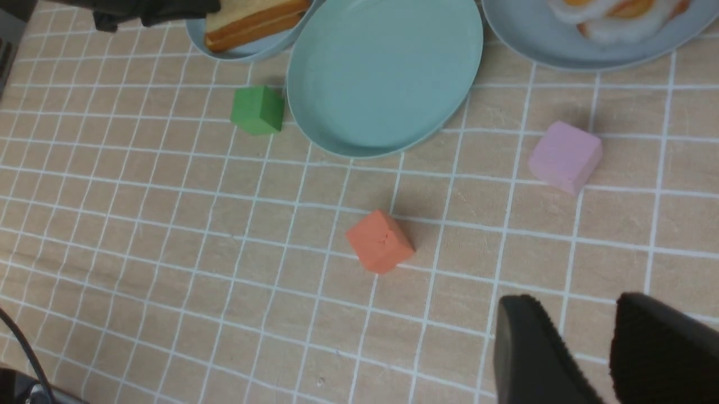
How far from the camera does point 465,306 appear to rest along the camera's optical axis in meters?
0.381

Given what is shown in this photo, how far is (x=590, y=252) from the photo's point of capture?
0.355m

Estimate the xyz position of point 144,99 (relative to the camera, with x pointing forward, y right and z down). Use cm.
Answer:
(59.7, -26.3, -13.0)

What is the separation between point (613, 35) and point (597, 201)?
0.127m

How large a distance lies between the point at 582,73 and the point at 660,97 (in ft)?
0.188

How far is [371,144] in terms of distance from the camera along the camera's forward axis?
44.9 cm

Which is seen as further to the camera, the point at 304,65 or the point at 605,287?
the point at 304,65

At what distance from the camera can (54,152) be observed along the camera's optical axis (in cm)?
64.2

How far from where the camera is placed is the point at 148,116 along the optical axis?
0.586 m

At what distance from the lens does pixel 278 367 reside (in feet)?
1.420

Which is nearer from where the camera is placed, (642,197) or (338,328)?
(642,197)

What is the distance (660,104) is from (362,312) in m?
0.269

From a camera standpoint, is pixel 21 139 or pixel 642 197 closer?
pixel 642 197

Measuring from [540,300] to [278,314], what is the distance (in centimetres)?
22.0

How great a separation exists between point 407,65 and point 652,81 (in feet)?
0.637

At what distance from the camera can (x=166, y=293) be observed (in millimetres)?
505

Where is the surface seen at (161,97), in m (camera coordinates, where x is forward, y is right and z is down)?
(0.585, -0.239, -0.130)

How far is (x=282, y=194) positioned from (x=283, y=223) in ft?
0.093

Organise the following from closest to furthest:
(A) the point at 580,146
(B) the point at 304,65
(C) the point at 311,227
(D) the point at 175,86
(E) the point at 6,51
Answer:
(A) the point at 580,146, (C) the point at 311,227, (B) the point at 304,65, (D) the point at 175,86, (E) the point at 6,51

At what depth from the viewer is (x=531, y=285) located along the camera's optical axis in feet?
1.200

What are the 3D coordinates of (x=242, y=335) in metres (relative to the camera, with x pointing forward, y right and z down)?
(0.456, -0.114, 0.111)

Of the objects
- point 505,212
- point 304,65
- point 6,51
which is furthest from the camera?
point 6,51

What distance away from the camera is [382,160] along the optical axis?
44.4cm
